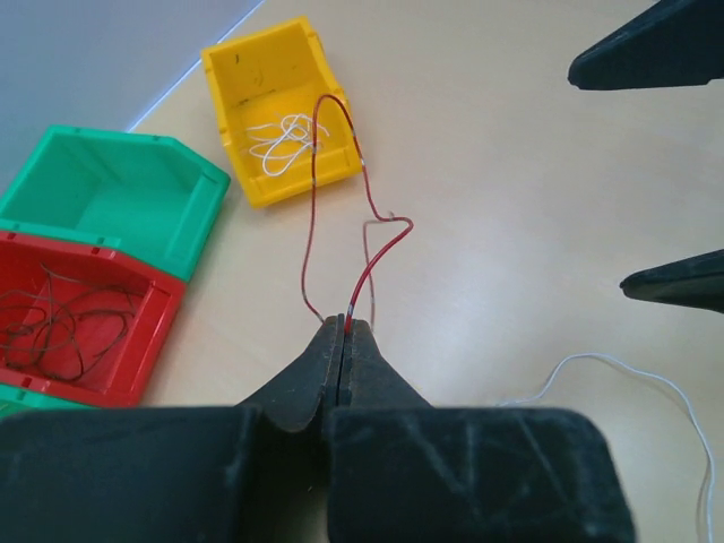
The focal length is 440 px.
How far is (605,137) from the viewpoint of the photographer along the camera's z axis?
17.69 inches

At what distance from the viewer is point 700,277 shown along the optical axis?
0.415ft

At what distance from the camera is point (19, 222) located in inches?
15.26

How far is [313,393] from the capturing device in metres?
0.08

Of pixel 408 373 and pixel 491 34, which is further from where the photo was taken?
pixel 491 34

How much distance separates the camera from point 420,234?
16.82 inches

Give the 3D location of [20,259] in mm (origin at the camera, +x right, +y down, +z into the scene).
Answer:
(-323, -17, 410)

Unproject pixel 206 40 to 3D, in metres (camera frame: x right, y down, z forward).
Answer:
(-0.208, -0.311, 0.574)

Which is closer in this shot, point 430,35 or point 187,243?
point 187,243

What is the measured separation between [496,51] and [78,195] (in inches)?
19.58

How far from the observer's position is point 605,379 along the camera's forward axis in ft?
1.16

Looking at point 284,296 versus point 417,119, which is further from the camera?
point 417,119

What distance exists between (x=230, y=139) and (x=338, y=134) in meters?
0.11

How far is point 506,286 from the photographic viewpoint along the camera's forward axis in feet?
1.30

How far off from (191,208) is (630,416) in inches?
16.37

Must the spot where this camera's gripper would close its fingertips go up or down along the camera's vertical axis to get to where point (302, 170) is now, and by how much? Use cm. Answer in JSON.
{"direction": "up", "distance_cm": 11.9}

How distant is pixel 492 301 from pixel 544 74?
0.936 ft

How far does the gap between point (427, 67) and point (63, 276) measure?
1.501ft

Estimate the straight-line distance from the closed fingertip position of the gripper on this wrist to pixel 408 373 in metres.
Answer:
0.24

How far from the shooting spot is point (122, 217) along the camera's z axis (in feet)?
1.56

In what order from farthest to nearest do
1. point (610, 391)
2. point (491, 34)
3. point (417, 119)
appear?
1. point (491, 34)
2. point (417, 119)
3. point (610, 391)

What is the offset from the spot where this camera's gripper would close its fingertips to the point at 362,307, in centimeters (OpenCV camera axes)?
(0.3, 1.0, 25.4)

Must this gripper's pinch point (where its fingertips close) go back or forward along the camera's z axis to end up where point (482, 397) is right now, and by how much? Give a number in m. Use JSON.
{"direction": "forward", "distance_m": 0.208}

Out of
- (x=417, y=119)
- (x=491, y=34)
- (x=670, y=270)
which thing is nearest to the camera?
(x=670, y=270)

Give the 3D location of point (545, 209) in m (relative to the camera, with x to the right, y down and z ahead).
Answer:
(0.173, -0.065, 0.422)

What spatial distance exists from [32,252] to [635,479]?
0.53 metres

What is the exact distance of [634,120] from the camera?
454mm
